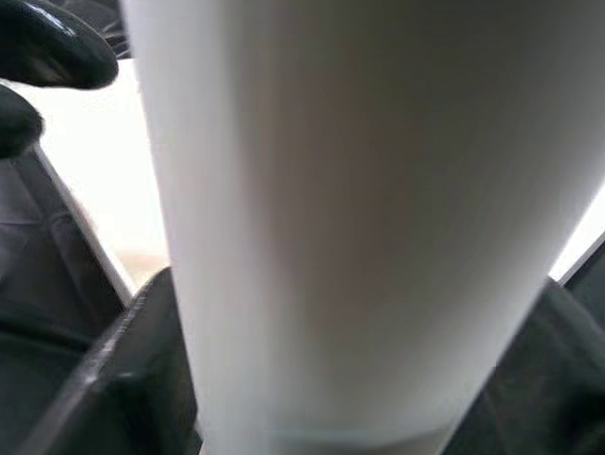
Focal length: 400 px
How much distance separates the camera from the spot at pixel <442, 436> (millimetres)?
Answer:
67
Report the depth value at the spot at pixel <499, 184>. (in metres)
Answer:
0.048
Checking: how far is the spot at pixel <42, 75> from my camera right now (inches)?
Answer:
4.7
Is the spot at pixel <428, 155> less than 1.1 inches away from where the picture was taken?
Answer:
No.
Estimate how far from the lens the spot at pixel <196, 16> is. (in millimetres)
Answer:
44
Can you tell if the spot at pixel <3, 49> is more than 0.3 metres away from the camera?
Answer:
No.
